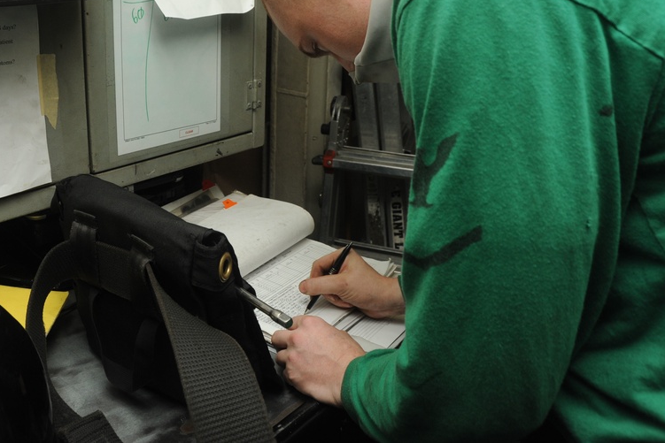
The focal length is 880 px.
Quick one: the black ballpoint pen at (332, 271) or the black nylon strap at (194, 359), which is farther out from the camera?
The black ballpoint pen.
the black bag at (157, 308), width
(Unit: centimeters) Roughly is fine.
28 cm.
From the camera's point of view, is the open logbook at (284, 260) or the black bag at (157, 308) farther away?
The open logbook.
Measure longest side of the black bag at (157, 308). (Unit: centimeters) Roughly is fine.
40 cm.
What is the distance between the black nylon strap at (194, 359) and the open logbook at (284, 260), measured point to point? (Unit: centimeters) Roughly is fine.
43 cm.
